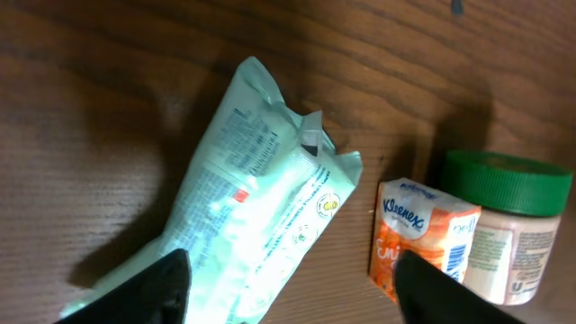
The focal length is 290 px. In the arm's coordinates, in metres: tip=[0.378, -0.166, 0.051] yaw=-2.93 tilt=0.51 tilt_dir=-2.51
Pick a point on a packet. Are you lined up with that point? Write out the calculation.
Packet: at (427, 220)
Going straight down, the gripper lands at: (256, 228)
Error right in the image ≈ 0.093 m
Error up in the image ≈ -0.012 m, ignoring height (the point only appears above the landing spot because of the viewpoint)
Image right, in the arm's axes = (cos(yaw), sin(yaw)) = (cos(-2.93), sin(-2.93)) = (-0.978, -0.210)
Image up, in the arm's axes = (-sin(yaw), cos(yaw)) = (0.210, -0.978)
Move = error right · image right + error up · image up = 0.093 · (-0.978, -0.210) + (-0.012) · (0.210, -0.978) = (-0.093, -0.008) m
Goal = tip + move = (0.378, -0.166) + (-0.093, -0.008) = (0.285, -0.174) m
Distance to move = √((-0.093)² + (-0.008)²) = 0.093 m
Lined up (within 0.02 m)? 0.093 ≥ 0.02, so no
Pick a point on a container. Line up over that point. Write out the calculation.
Container: at (518, 187)
Going straight down, the gripper lands at: (256, 228)
Error right in the image ≈ 0.143 m
Error up in the image ≈ 0.004 m
Image right, in the arm's axes = (cos(yaw), sin(yaw)) = (cos(-2.93), sin(-2.93)) = (-0.978, -0.210)
Image up, in the arm's axes = (-sin(yaw), cos(yaw)) = (0.210, -0.978)
Move = error right · image right + error up · image up = 0.143 · (-0.978, -0.210) + 0.004 · (0.210, -0.978) = (-0.139, -0.034) m
Goal = tip + move = (0.378, -0.166) + (-0.139, -0.034) = (0.239, -0.200) m
Distance to move = √((-0.139)² + (-0.034)²) = 0.143 m
Lined up to begin with (within 0.02 m)? 0.143 ≥ 0.02, so no
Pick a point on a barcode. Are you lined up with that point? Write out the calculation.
Barcode: at (456, 252)
Going straight down, the gripper lands at: (256, 228)
Error right in the image ≈ 0.104 m
Error up in the image ≈ -0.027 m
Image right, in the arm's axes = (cos(yaw), sin(yaw)) = (cos(-2.93), sin(-2.93)) = (-0.978, -0.210)
Image up, in the arm's axes = (-sin(yaw), cos(yaw)) = (0.210, -0.978)
Move = error right · image right + error up · image up = 0.104 · (-0.978, -0.210) + (-0.027) · (0.210, -0.978) = (-0.107, 0.005) m
Goal = tip + move = (0.378, -0.166) + (-0.107, 0.005) = (0.271, -0.161) m
Distance to move = √((-0.107)² + 0.005²) = 0.107 m
Lined up (within 0.02 m)? 0.107 ≥ 0.02, so no
